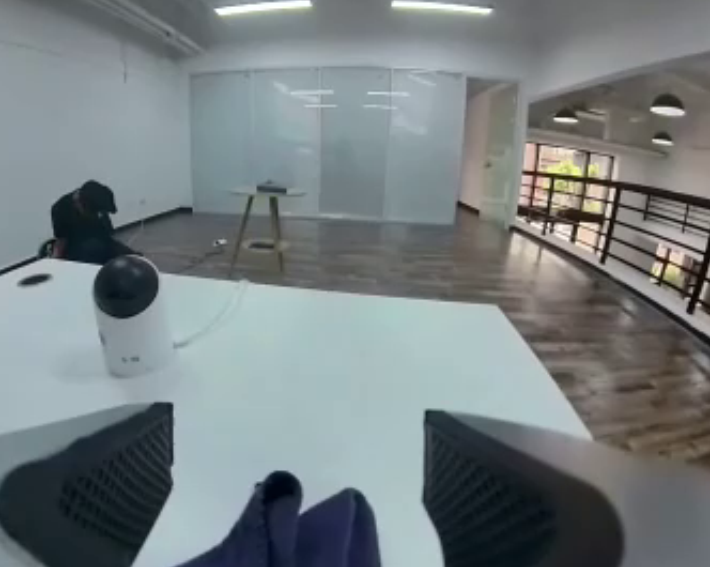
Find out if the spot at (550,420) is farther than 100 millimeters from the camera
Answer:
Yes.
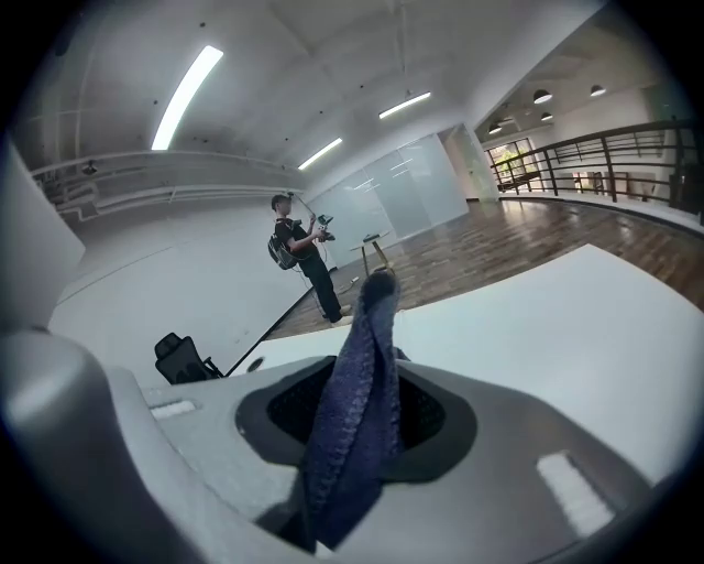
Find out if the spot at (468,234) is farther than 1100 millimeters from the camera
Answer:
Yes.
